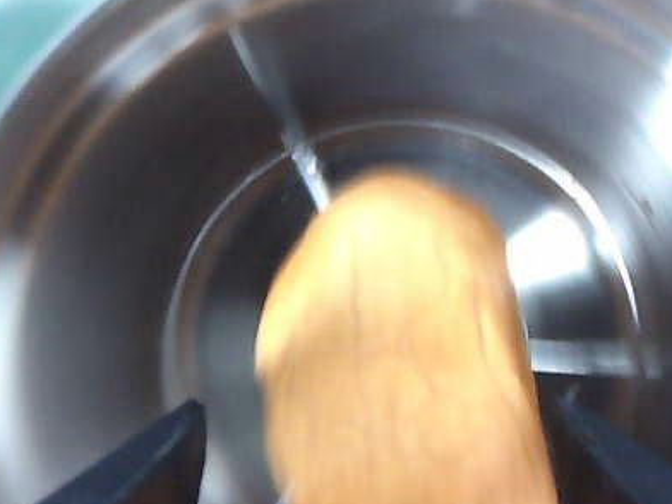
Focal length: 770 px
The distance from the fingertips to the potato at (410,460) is 8 millimetres.
